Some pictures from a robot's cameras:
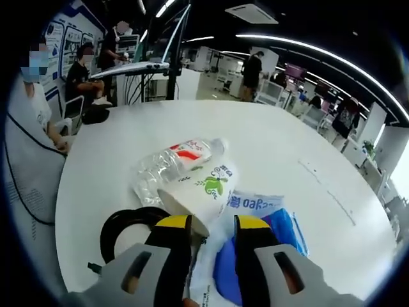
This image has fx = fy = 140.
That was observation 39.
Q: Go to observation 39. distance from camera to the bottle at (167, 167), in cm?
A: 16.0
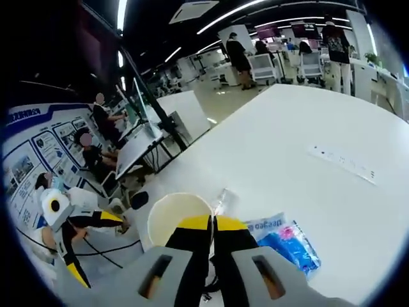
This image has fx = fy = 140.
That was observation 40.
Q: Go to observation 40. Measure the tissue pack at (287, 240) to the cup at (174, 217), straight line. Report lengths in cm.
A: 21.9
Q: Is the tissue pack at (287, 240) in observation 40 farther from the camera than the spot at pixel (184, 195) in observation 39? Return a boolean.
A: true
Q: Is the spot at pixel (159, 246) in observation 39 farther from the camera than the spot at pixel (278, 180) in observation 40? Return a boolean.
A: false
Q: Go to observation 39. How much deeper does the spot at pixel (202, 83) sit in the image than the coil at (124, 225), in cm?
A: 439.5
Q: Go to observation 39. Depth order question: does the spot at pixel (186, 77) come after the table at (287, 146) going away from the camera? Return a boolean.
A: true
